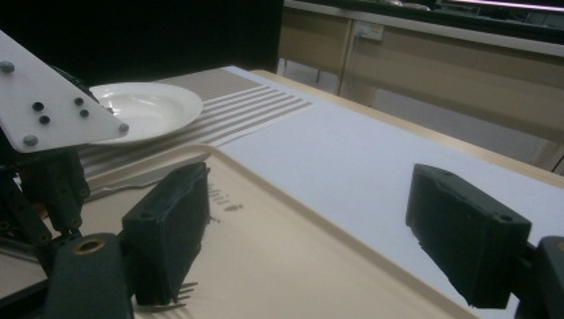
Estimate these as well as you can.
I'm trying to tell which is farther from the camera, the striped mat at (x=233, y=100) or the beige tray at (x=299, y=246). The striped mat is the farther one.
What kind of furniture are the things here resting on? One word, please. Table
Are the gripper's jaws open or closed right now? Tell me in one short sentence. The gripper is open.
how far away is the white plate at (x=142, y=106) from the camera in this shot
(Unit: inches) Looks like 18.1 in.
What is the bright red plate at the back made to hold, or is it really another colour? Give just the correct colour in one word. White
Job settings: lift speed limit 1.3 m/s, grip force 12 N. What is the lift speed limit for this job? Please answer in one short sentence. The lift speed limit is 1.3 m/s.
